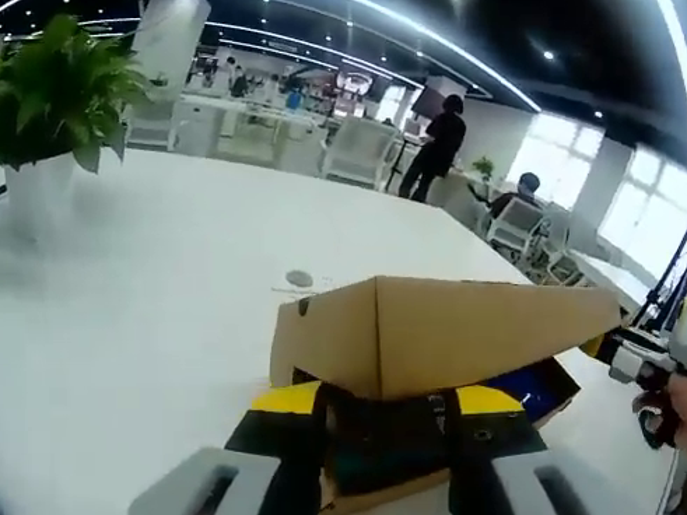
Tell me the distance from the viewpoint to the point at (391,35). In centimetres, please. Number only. 407.3
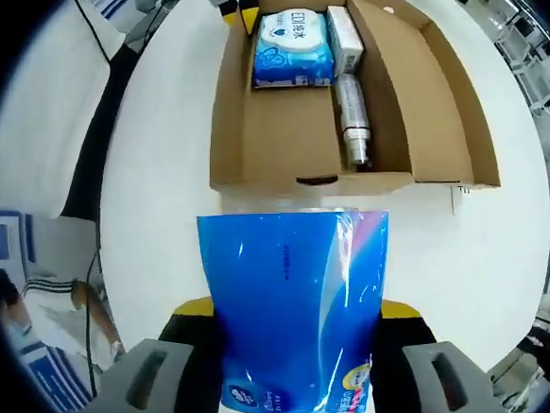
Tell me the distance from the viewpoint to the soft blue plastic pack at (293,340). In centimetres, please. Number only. 6.9
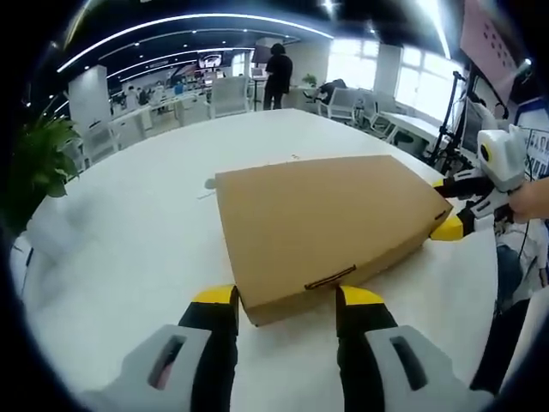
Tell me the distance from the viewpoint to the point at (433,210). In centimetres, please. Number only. 17.4
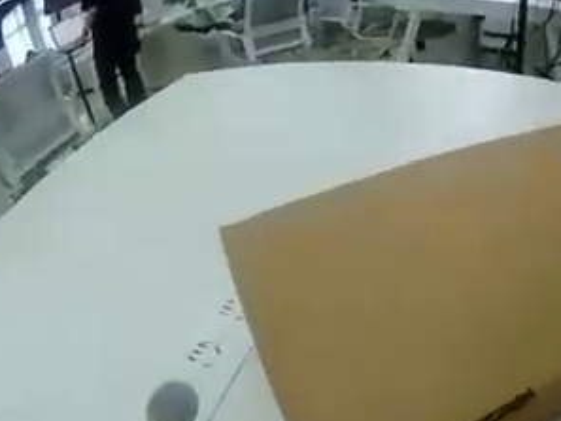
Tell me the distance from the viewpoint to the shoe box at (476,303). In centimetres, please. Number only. 14.0
